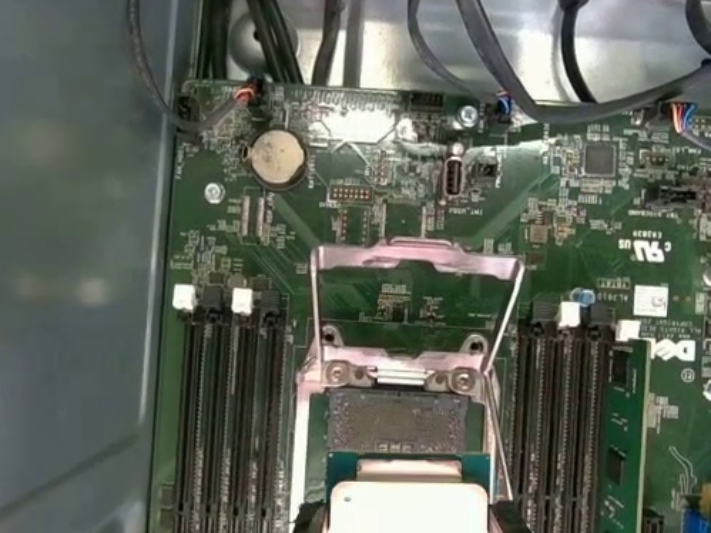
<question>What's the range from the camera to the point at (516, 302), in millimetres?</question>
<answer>212 mm</answer>
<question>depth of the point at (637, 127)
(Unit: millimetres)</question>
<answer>216 mm</answer>
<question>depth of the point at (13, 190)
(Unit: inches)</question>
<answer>5.1 in</answer>
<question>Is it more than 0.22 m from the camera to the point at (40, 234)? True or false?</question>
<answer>false</answer>
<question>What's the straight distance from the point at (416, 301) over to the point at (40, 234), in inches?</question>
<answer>4.9 in</answer>
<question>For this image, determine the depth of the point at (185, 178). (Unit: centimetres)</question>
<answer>21.8 cm</answer>
